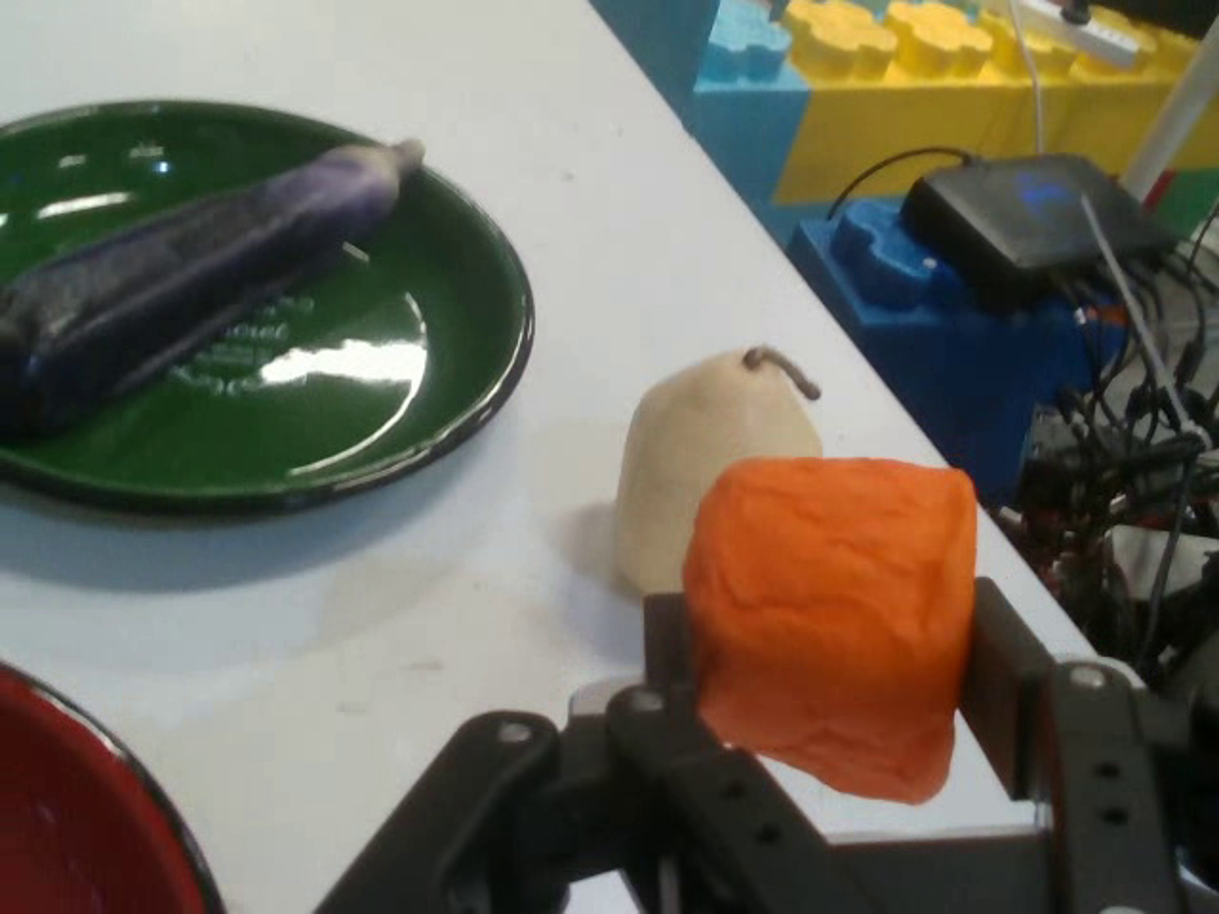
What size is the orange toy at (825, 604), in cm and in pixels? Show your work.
True span ≈ 4.9 cm
Edges: (802, 767), (847, 460)
Span in the image = √((847 - 802)² + (767 - 460)²) = 310 px
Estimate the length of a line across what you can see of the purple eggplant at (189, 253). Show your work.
True span ≈ 4.2 cm
Edges: (168, 214), (229, 324)
Span in the image = √((229 - 168)² + (324 - 214)²) = 126 px
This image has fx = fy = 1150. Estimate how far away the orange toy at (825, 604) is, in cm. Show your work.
Distance = focal length × true span / span in the image = 1150 × 4.9 / 310 = 18.2 cm
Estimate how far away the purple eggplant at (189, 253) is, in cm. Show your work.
Distance = focal length × true span / span in the image = 1150 × 4.2 / 126 = 38.3 cm
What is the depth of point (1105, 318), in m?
1.006
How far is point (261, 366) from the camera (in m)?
0.415
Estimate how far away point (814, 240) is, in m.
1.069
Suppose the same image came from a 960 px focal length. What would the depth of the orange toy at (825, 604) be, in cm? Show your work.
Distance = focal length × true span / span in the image = 960 × 4.9 / 310 = 15.2 cm
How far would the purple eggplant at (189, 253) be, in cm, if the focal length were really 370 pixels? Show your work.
Distance = focal length × true span / span in the image = 370 × 4.2 / 126 = 12.3 cm
